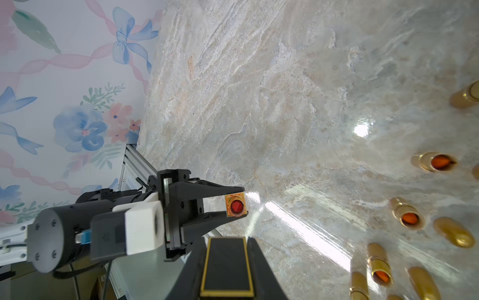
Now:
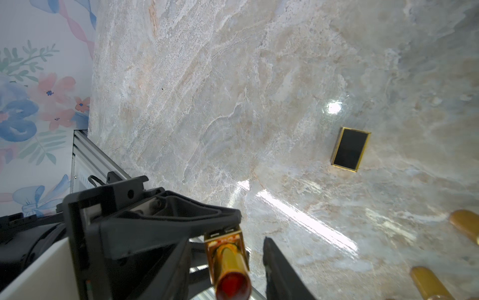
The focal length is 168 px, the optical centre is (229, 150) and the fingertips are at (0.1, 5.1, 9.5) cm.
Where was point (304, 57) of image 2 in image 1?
[288, 92]
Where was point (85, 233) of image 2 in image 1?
[165, 190]
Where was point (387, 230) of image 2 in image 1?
[348, 215]
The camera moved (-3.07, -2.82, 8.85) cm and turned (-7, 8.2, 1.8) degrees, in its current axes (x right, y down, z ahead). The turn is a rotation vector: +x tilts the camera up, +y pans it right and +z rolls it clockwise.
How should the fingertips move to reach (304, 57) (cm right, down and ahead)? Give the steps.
In image 1: (288, 92)
Lens distortion: small
Without the rotation = (288, 92) rotated by (7, -8.2, -1.8) degrees = (262, 69)
Parallax in x = 262 - 304 = -42 px
Pixels from centre = 262 - 229 = 33 px
Depth = (focal length * move right - pixels from centre * move ahead) / parallax = (168 * (-3.07) - 33 * 8.85) / (-42) = (-515.76 - 292.05) / (-42) = -807.81 / (-42) = 19.2 cm
Right of the camera ≈ 8.7 cm
Down from the camera ≈ -9.9 cm
Offset = (right, down, depth) - fingertips = (8.7, -9.9, 19.2) - (0.1, 5.1, 9.5) = (8.6, -15.0, 9.7) cm
Would closing now pinch that exact spot? no
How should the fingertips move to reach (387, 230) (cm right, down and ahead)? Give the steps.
In image 1: (348, 215)
Lens distortion: small
Without the rotation = (348, 215) rotated by (7, -8.2, -1.8) degrees = (313, 185)
Parallax in x = 313 - 387 = -74 px
Pixels from centre = 313 - 229 = 84 px
Depth = (focal length * move right - pixels from centre * move ahead) / parallax = (168 * (-3.07) - 84 * 8.85) / (-74) = (-515.76 - 743.4) / (-74) = -1259.16 / (-74) = 17.0 cm
Right of the camera ≈ 16.1 cm
Down from the camera ≈ 7.6 cm
Offset = (right, down, depth) - fingertips = (16.1, 7.6, 17.0) - (0.1, 5.1, 9.5) = (16.0, 2.5, 7.5) cm
Would closing now pinch that exact spot? no
